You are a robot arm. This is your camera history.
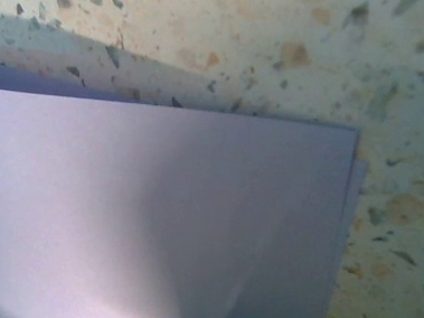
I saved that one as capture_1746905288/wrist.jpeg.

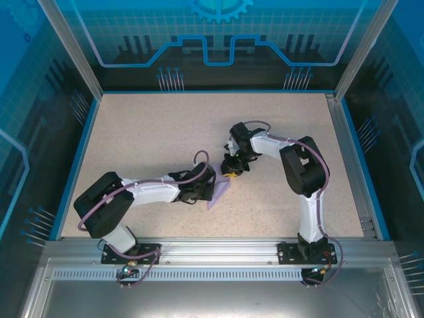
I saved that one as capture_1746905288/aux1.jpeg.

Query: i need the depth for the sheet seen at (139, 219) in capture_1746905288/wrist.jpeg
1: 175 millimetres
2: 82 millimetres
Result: 2
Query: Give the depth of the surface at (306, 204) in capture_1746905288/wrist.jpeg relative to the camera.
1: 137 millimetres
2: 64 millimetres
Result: 2
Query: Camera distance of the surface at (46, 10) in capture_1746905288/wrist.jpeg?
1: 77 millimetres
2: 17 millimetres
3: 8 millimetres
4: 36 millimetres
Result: 1
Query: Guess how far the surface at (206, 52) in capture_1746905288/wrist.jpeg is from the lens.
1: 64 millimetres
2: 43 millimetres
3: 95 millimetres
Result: 1
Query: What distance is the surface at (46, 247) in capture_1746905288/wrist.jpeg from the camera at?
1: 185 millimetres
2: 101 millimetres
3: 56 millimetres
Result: 2
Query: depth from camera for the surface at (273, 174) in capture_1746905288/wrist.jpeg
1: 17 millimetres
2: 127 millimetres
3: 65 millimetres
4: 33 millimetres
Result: 3
